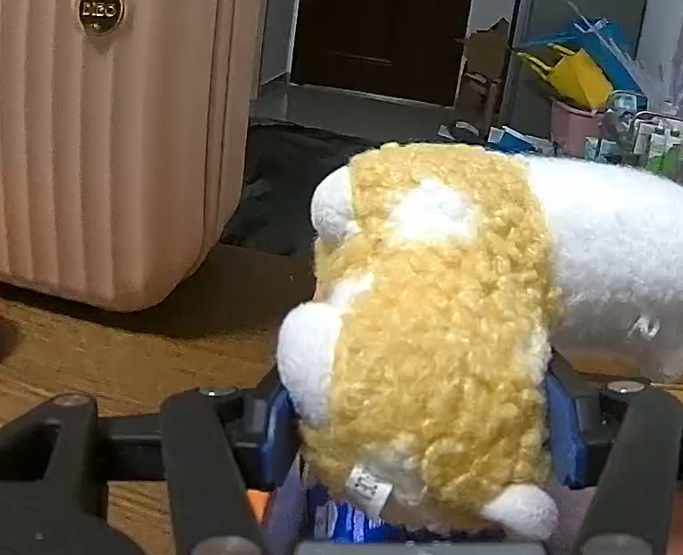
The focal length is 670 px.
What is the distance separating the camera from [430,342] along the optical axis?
0.120m

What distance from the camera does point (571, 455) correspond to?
0.105m

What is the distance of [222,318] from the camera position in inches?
15.93

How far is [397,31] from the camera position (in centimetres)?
445.3

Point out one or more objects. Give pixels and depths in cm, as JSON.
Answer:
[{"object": "bench", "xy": [8, 386], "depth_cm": 31.3}, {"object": "pink suitcase", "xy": [26, 100], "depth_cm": 31.9}, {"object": "yellow-and-white plush toy", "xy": [473, 306], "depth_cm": 12.8}]

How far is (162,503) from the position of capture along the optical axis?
264 mm

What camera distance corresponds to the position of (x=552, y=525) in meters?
0.114

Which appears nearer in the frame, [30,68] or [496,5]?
[30,68]

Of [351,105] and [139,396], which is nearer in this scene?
[139,396]

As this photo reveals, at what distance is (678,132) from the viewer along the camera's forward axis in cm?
162.8

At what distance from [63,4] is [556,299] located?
0.276 meters

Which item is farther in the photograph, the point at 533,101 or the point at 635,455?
the point at 533,101

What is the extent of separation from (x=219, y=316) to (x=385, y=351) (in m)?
0.296

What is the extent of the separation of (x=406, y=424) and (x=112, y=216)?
26.7 centimetres

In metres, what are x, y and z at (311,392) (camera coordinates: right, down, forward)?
(-0.006, 0.021, 0.121)

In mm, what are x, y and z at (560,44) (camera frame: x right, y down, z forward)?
(860, -920, 2439)

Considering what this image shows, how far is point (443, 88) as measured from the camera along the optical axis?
4584mm

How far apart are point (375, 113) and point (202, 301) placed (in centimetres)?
407.5
